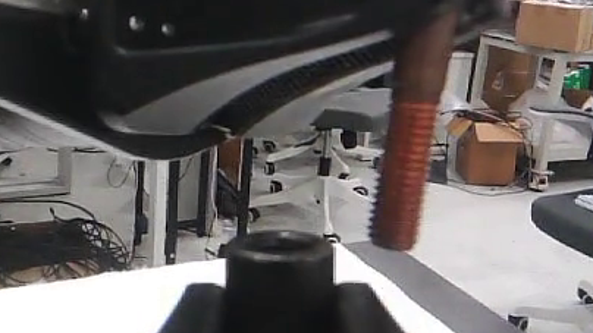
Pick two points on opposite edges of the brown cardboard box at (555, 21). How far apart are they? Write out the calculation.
Physical span ≈ 20.4 cm
Edge pixels: (553, 48), (558, 3)
Span in the image = √((558 - 553)² + (48 - 3)²) = 45 px
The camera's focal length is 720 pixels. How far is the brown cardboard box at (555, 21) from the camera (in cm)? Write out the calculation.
Depth = focal length · physical span / span in the image = 720 · 20.4 / 45 = 326.4 cm
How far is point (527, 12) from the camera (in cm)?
343.7
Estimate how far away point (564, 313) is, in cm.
217.4
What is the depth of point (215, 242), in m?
2.60
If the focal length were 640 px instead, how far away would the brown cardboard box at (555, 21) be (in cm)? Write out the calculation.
Depth = focal length · physical span / span in the image = 640 · 20.4 / 45 = 290.1 cm
